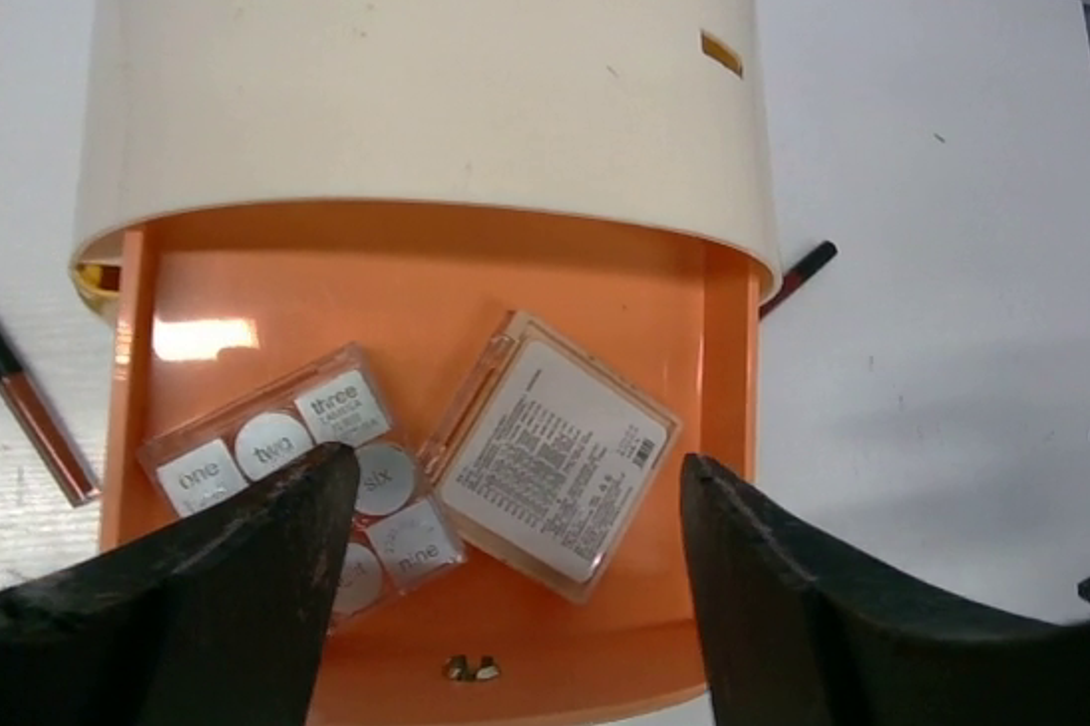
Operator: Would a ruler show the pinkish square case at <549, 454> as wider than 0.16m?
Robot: No.
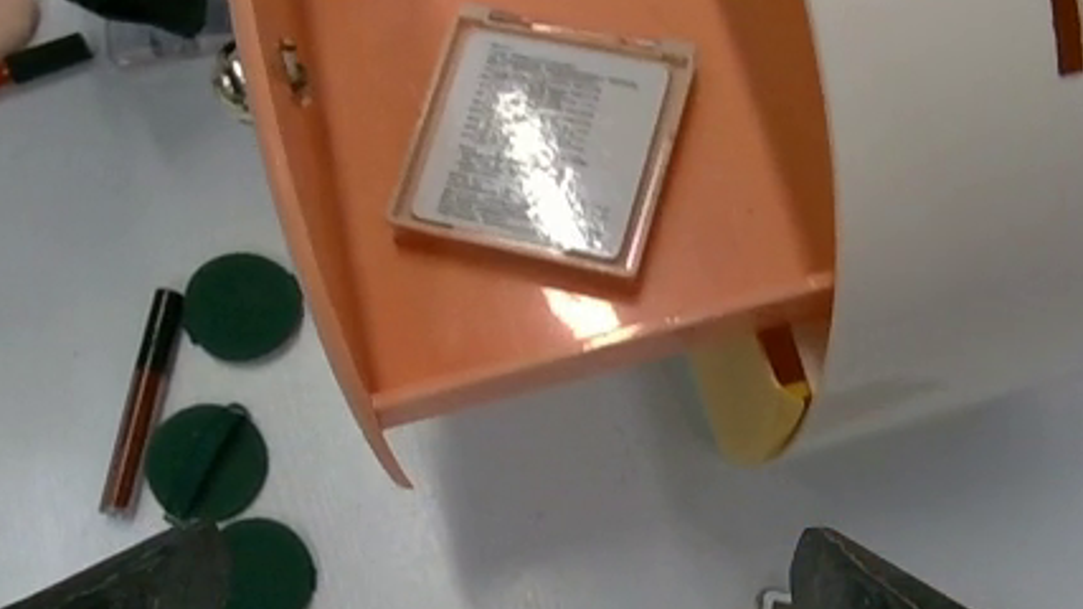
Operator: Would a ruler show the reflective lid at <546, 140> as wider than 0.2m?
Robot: No.
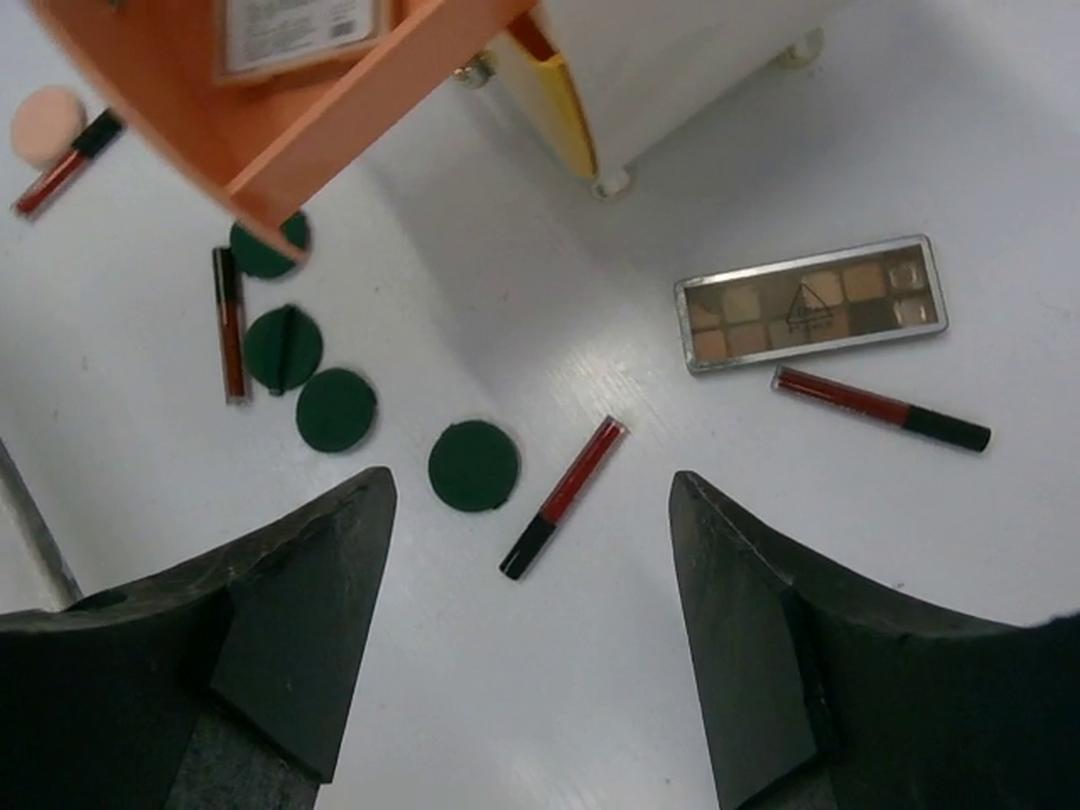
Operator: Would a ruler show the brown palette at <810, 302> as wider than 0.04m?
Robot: Yes.
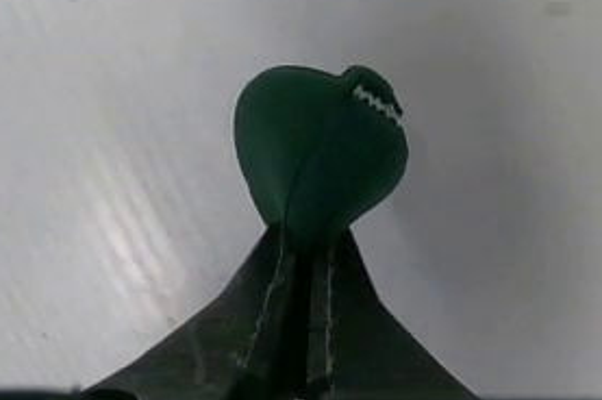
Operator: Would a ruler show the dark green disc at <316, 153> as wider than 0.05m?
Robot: No.
